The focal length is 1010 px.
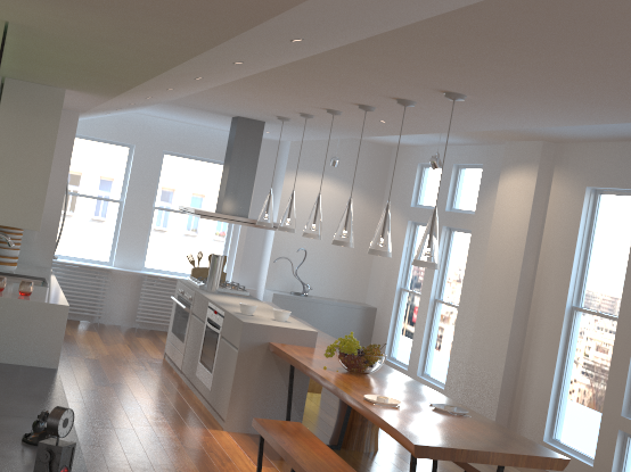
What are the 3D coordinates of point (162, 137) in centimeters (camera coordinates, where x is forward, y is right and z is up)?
(1223, -184, 120)

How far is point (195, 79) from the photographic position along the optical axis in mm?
5843

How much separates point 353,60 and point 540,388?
433cm

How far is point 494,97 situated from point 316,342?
302cm

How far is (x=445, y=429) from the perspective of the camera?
5447mm

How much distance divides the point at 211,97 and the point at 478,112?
2887mm

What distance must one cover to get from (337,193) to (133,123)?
8.47ft

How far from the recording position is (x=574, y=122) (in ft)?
19.3

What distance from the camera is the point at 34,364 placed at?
23.0ft

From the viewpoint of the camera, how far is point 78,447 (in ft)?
16.9

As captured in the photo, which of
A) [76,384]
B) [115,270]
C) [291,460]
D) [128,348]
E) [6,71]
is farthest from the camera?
[115,270]

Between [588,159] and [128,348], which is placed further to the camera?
[128,348]

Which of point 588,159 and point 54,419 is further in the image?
point 588,159

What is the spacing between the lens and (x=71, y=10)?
3.48 metres

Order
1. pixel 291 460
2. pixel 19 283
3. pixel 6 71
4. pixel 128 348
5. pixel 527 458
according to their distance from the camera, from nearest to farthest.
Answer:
pixel 527 458
pixel 291 460
pixel 6 71
pixel 19 283
pixel 128 348

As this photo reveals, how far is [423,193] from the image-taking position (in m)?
11.6

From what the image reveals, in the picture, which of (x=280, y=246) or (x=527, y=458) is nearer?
(x=527, y=458)

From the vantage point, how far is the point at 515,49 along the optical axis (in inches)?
159

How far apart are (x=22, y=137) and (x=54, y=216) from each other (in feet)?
8.56

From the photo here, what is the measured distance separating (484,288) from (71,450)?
6.35 meters

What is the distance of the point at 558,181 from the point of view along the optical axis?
866 cm

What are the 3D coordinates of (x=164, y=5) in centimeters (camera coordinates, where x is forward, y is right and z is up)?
(304, -45, 69)

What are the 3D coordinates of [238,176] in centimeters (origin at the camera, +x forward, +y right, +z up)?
(983, -74, 58)
